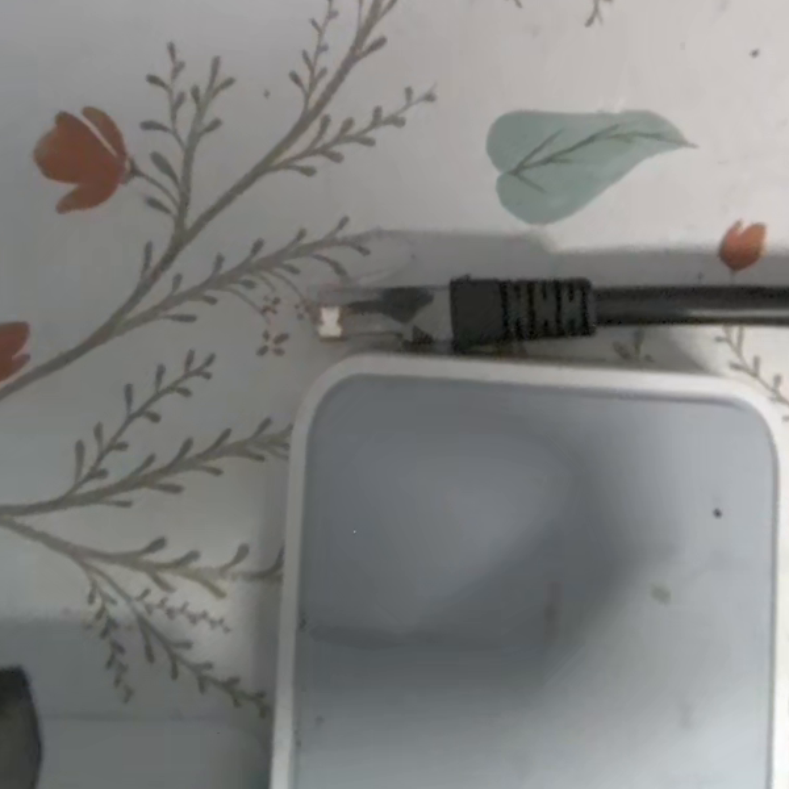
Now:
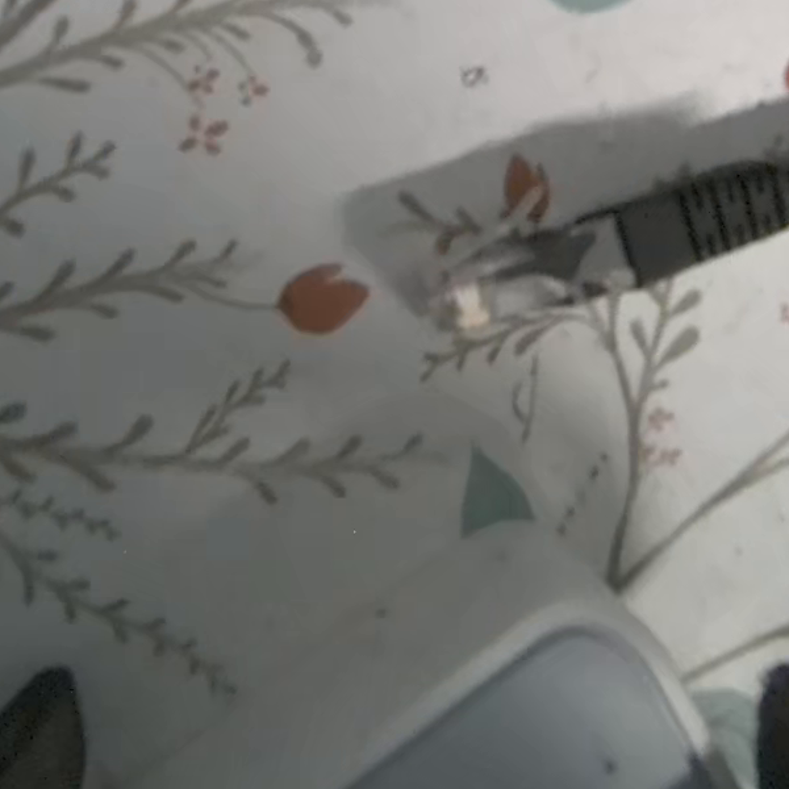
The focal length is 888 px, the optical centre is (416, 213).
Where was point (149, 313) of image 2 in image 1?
[243, 470]
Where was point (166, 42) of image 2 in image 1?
[244, 282]
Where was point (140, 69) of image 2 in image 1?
[228, 302]
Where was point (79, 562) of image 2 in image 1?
[206, 649]
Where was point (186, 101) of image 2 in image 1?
[260, 321]
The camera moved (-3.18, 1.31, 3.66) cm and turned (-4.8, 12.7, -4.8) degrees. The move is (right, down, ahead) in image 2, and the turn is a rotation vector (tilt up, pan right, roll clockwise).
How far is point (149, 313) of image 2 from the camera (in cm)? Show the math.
In image 1: (243, 470)
Lens distortion: small, but non-square pixels can throw off triangulation
Estimated depth ≈ 10.0 cm
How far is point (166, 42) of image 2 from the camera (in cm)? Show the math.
In image 1: (244, 282)
Lens distortion: small, but non-square pixels can throw off triangulation
Estimated depth ≈ 10.0 cm
